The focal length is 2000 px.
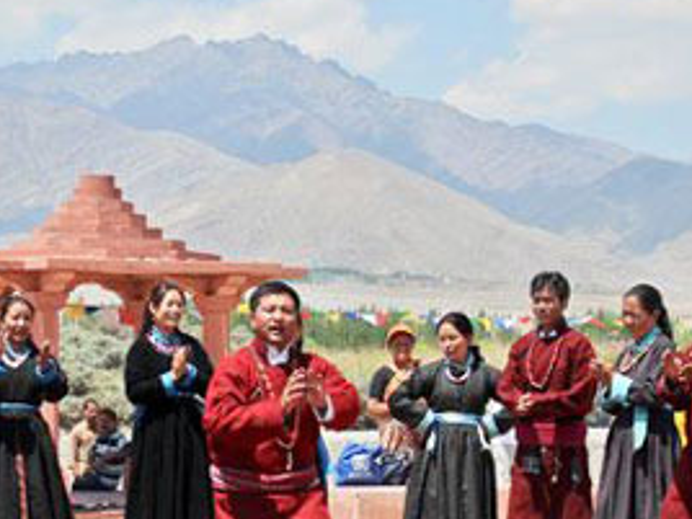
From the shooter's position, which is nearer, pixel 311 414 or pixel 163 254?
pixel 311 414

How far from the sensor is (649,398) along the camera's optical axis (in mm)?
9793

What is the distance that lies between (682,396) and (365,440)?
283 inches

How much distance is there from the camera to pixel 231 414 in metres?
8.06

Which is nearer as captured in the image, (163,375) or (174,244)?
(163,375)

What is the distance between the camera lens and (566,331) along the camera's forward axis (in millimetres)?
10419

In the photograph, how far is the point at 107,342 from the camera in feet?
115

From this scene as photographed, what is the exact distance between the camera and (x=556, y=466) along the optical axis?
10238mm

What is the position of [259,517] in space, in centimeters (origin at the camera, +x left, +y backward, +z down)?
(35, -808, 105)

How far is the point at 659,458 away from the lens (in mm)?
10051

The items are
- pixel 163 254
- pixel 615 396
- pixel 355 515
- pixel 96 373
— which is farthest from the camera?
pixel 96 373

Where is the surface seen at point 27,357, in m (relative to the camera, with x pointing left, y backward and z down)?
(1.66, -10.35, 0.51)

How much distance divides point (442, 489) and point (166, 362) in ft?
5.60

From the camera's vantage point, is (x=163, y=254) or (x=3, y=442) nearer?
(x=3, y=442)

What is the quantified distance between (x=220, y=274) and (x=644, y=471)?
10907mm

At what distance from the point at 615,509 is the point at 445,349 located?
4.68 feet

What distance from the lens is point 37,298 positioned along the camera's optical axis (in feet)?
65.4

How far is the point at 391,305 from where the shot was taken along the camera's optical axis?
241 ft

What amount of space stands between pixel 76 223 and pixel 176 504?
438 inches

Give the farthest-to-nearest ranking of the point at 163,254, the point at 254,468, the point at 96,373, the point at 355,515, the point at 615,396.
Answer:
the point at 96,373, the point at 163,254, the point at 355,515, the point at 615,396, the point at 254,468

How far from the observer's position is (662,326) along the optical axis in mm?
10052

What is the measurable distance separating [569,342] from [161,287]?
215 cm

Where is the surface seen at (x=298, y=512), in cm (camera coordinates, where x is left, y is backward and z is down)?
(19, -809, 103)
